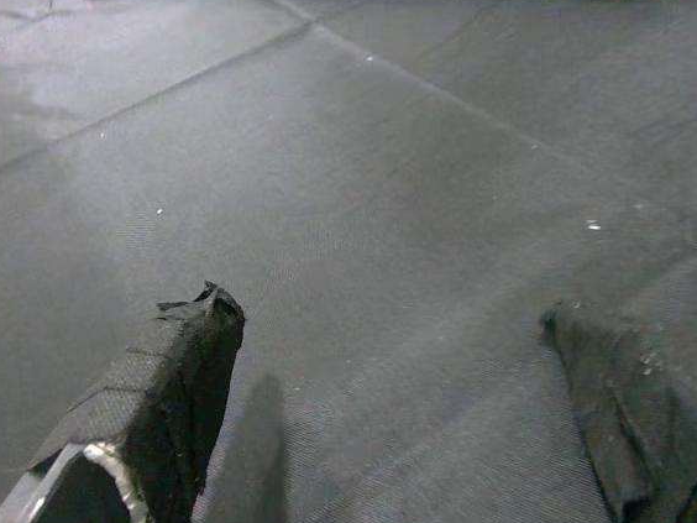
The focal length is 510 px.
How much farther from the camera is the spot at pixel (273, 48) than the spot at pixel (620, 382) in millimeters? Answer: 180
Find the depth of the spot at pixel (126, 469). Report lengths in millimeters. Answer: 62
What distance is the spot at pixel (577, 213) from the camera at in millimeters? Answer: 141
